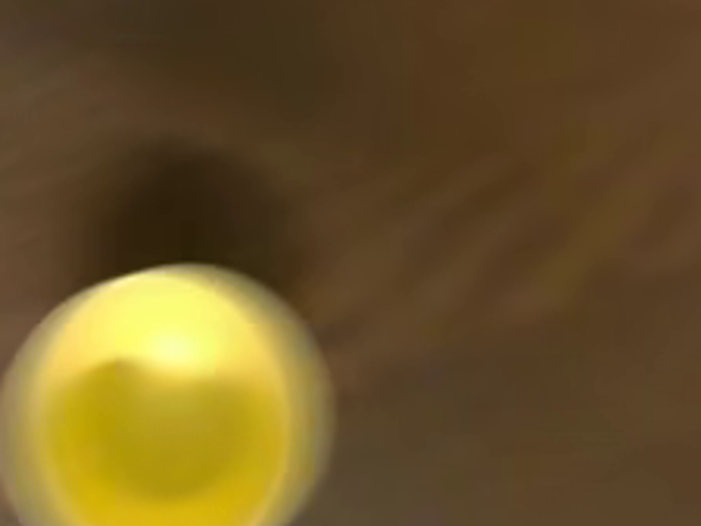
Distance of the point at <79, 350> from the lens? Close to 10.5 in.
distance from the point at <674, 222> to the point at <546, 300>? ~2.0 in
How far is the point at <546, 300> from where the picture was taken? Somewhere near 14.5 in.
